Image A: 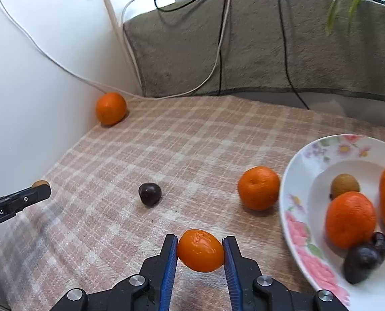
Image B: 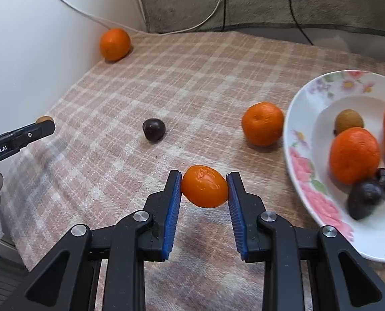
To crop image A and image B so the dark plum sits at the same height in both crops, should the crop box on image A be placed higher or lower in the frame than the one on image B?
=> lower
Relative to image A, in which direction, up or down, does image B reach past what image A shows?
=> down
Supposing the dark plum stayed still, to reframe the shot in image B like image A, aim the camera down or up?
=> up
